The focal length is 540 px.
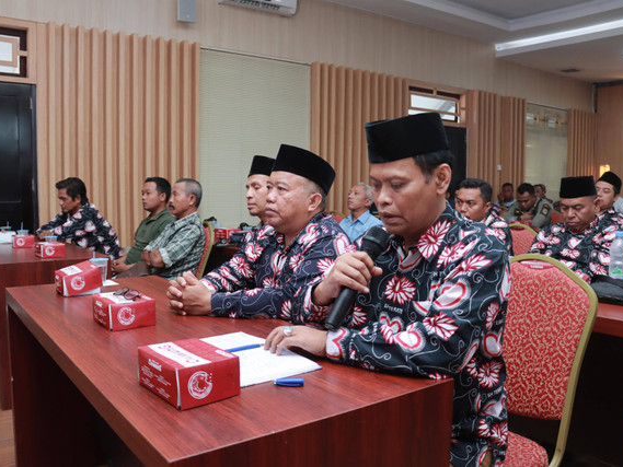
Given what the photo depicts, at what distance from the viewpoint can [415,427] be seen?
3.43 feet

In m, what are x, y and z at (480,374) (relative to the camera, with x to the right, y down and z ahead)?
(0.40, 0.33, 1.28)

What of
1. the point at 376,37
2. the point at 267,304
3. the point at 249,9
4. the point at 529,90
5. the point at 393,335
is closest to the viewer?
the point at 393,335

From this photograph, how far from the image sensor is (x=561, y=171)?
1115 centimetres

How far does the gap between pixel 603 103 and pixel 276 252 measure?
11772 millimetres

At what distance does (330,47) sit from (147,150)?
297 cm

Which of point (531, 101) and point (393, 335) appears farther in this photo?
point (531, 101)

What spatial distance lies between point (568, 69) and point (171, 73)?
7852 millimetres

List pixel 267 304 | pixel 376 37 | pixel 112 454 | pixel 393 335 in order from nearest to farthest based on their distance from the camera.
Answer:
pixel 393 335 → pixel 267 304 → pixel 112 454 → pixel 376 37

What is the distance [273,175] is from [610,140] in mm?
11714

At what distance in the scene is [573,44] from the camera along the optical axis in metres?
8.58

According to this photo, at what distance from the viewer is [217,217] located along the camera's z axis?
21.8ft

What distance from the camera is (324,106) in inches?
286

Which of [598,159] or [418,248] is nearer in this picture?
[418,248]

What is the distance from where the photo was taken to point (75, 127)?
5659mm

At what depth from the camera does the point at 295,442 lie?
874mm

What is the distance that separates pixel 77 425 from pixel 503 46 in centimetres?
933

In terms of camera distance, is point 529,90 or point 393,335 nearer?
point 393,335

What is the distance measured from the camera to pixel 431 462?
1.08 meters

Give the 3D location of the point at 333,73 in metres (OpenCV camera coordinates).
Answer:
(0.30, -2.17, 7.32)

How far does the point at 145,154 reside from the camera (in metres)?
6.07

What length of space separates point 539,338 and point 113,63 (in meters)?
5.47

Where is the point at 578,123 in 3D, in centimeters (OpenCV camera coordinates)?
(555, -230, 1129)
